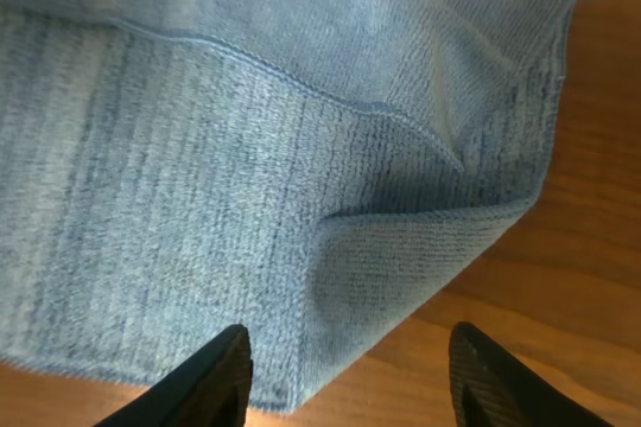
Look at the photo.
| remaining fingertip advance to the whole cloth near x=255, y=160 | 8 centimeters |
| lateral correction for the whole cloth near x=255, y=160 | 4 centimeters left |
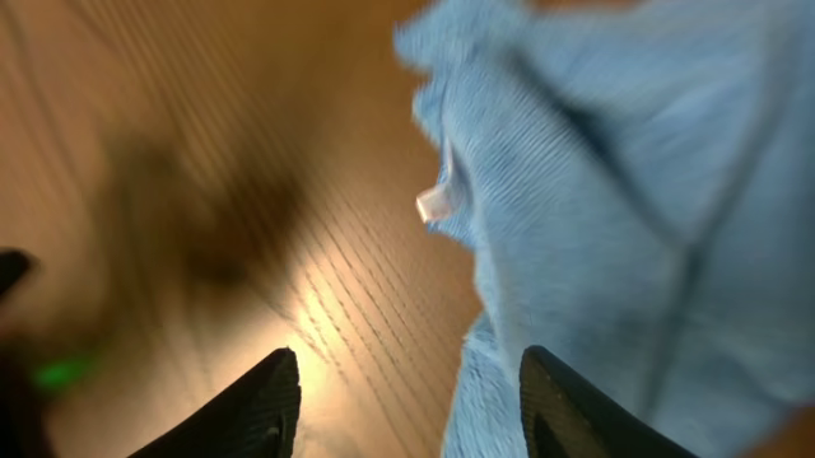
| remaining fingertip advance to the cloth near x=620, y=120 | 11 centimeters |
| lateral correction for the cloth near x=620, y=120 | 9 centimeters right |
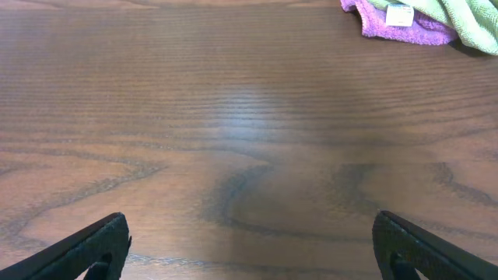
| remaining fingertip advance to the green cloth near x=469, y=15 | 16 centimeters |
| lateral correction for the white label near x=400, y=11 | 14 centimeters right |
